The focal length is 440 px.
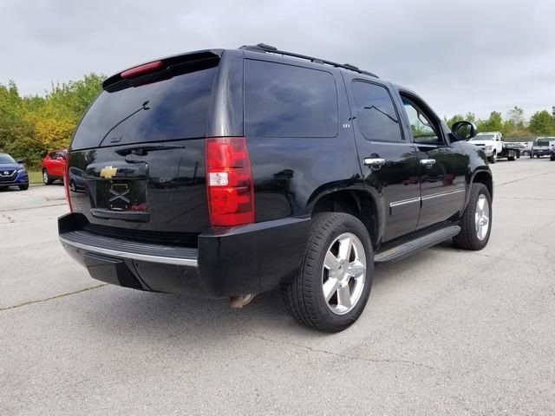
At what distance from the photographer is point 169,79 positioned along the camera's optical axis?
9.12 feet

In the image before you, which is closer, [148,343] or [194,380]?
[194,380]

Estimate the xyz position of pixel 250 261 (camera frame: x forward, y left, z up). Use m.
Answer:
(2.40, 0.15, -0.29)

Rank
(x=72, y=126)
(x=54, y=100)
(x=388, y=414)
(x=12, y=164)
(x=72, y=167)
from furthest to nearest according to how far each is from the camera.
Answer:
(x=54, y=100) → (x=72, y=126) → (x=12, y=164) → (x=72, y=167) → (x=388, y=414)

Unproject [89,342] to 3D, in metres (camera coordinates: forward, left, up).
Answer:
(3.01, 1.28, -0.92)

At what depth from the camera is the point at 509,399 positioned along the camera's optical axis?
7.15 ft

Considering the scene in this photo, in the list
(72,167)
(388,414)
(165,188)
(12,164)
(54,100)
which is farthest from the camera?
(54,100)

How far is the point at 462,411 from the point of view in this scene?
2.10m

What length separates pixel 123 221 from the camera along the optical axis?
2799mm

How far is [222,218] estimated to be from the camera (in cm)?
236

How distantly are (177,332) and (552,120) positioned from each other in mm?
83952

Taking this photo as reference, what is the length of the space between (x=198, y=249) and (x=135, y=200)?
63 centimetres

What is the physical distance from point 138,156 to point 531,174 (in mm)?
19117

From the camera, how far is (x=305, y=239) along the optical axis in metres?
2.68

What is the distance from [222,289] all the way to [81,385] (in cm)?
96

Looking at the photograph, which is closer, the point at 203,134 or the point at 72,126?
the point at 203,134

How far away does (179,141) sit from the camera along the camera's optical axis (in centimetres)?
251

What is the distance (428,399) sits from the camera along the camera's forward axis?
221 cm

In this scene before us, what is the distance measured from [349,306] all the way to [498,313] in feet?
3.81

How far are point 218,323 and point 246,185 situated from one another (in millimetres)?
1314

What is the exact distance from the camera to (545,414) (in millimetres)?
2055

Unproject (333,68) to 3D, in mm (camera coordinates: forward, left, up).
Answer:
(3383, -428, 1072)

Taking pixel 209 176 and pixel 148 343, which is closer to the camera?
pixel 209 176
